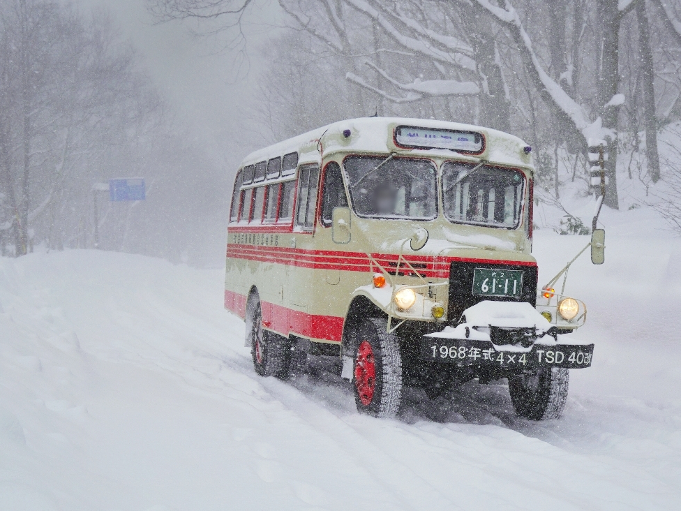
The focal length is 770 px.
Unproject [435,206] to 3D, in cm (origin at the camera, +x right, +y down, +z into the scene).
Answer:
(100, -51, 805)

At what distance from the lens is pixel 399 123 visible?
26.5 ft

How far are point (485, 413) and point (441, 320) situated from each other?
163 cm

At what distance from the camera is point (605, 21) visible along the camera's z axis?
17.9 metres

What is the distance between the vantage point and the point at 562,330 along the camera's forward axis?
7311mm

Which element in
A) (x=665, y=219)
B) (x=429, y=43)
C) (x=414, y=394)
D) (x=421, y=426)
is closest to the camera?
(x=421, y=426)

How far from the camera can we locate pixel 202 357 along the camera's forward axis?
11.2 meters

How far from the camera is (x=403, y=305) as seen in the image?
22.2 ft

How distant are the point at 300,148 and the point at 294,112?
107 feet

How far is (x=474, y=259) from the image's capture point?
7.02 m

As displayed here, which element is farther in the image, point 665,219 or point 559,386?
point 665,219

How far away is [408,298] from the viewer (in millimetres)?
6764

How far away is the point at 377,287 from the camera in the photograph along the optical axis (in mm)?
7307

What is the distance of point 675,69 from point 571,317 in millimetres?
42073

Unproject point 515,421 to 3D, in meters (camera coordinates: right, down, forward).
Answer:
(1.74, 1.65, 7.64)

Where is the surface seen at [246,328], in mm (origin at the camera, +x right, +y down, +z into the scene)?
(-1352, 1051, 11119)

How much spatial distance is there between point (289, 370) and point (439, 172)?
3.38m

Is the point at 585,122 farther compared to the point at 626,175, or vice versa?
the point at 626,175

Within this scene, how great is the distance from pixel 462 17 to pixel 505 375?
15.1m

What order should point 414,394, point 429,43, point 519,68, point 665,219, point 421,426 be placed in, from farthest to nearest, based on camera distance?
point 519,68 → point 429,43 → point 665,219 → point 414,394 → point 421,426

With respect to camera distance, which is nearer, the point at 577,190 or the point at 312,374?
the point at 312,374

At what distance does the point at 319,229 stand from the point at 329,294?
28.5 inches

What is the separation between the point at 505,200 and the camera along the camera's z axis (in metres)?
8.36
